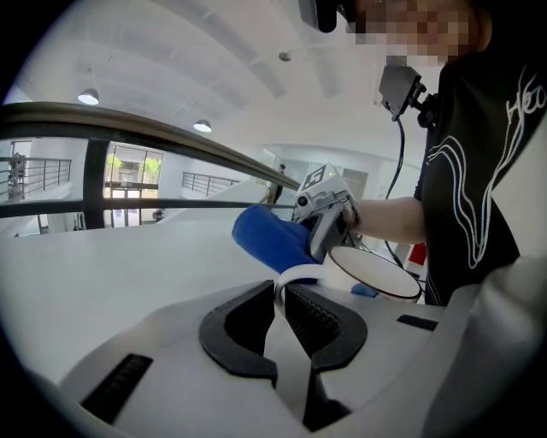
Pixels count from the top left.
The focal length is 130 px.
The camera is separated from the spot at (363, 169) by 4.2 m.
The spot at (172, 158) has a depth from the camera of 5.0 m.
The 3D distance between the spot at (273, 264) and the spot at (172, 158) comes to 7.7 m.
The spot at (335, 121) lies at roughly 2.7 m from the camera.
